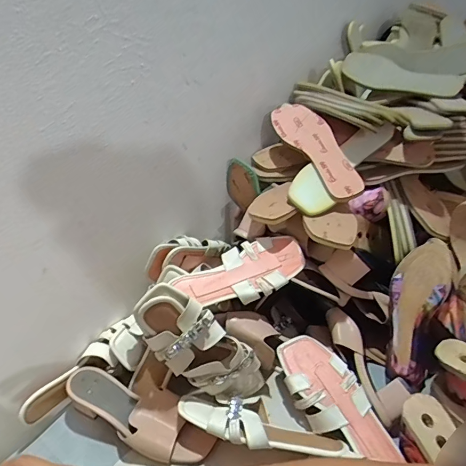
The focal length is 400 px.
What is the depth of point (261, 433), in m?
0.55
